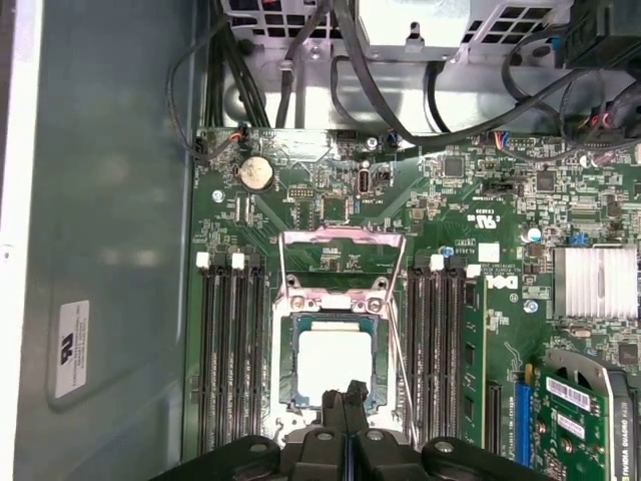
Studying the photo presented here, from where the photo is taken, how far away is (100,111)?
14.9 centimetres

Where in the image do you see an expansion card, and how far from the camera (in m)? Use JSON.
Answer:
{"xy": [580, 412], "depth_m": 0.189}

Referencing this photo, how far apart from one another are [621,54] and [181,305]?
0.27 metres

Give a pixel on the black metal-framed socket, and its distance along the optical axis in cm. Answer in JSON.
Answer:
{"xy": [294, 351], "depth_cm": 24.0}

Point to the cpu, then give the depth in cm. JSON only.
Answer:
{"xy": [331, 365], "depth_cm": 23.6}

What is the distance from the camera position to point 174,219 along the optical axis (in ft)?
0.75

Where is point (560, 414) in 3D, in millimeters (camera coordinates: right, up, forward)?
(125, -87, 204)

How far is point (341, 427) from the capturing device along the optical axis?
12.7 centimetres

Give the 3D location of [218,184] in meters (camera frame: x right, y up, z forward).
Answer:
(-0.063, 0.039, 0.251)

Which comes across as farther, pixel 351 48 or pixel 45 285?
pixel 351 48

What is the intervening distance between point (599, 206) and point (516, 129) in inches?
2.84

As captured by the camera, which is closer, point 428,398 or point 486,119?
point 428,398

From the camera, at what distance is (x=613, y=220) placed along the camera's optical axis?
0.25 meters

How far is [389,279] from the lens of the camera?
0.812ft

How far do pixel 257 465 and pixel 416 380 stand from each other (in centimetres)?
16.6

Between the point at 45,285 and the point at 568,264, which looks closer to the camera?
the point at 45,285

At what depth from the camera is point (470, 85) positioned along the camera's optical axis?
0.27m

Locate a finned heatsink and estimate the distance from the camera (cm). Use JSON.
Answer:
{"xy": [597, 283], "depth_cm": 24.0}

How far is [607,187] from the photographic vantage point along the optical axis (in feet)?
0.82

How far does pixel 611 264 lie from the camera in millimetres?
241

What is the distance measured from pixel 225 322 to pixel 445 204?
0.15 m
